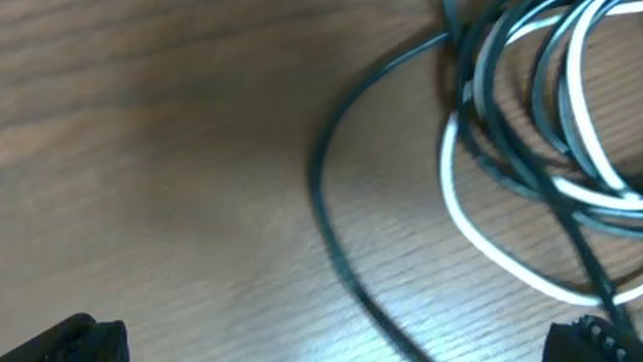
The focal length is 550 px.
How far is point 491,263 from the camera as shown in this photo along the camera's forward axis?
0.664 ft

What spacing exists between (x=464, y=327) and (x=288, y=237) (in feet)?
0.239

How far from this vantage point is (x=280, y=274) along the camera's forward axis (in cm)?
20.3

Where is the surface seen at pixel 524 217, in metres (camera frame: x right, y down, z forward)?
(0.077, 0.013, 0.203)

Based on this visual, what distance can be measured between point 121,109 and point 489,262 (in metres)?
0.149

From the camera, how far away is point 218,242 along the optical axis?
203mm

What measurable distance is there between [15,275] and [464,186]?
0.169 m

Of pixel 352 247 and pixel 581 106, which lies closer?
pixel 581 106

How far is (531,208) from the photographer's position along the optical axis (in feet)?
0.666

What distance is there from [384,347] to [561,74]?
0.384ft

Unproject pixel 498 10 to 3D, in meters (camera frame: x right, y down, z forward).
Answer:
(0.065, -0.062, 0.194)

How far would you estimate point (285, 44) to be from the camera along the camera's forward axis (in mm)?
206

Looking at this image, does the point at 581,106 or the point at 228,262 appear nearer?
the point at 581,106

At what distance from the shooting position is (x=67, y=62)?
0.675ft

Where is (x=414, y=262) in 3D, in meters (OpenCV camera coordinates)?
(0.035, 0.030, 0.202)

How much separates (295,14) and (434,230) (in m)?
0.097

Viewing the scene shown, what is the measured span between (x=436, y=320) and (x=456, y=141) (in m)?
0.067

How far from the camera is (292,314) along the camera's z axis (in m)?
0.202

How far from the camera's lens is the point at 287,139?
0.204 meters

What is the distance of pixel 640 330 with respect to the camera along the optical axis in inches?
7.93

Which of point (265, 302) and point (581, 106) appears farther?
point (265, 302)
